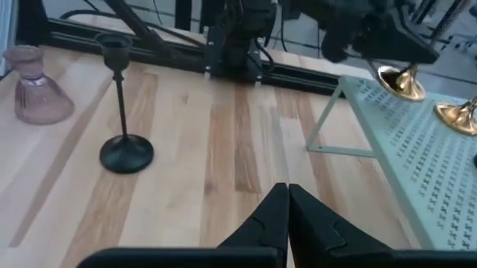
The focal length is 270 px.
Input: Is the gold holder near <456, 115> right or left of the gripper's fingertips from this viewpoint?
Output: right
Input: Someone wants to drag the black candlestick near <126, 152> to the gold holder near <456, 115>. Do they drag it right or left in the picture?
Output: right
